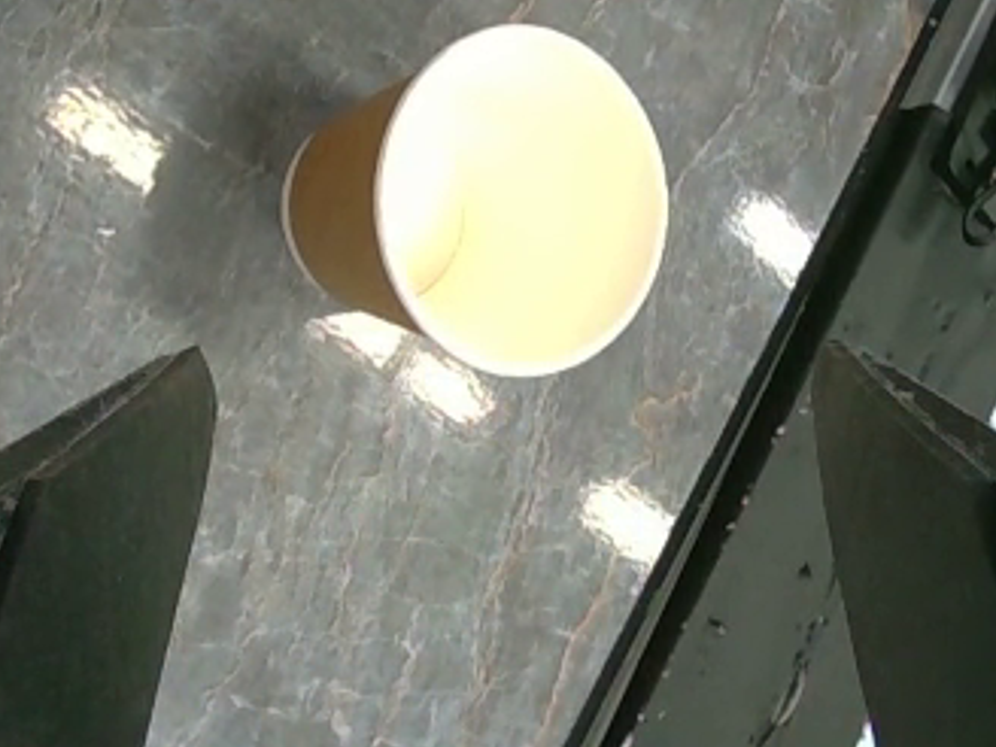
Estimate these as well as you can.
Distance the end effector must still advance to draw level with the cup near (x=481, y=208)? Round it. Use a full sentence.
=> Projected onto the approach axis, the distance from the fingertips to the cup near (x=481, y=208) comes to 17 cm.
How far left or right should I steer the arm to line up with the cup near (x=481, y=208)? Round it. Use a full sentence.
=> To line the gripper up with the cup near (x=481, y=208), it needs to move 1 cm left.
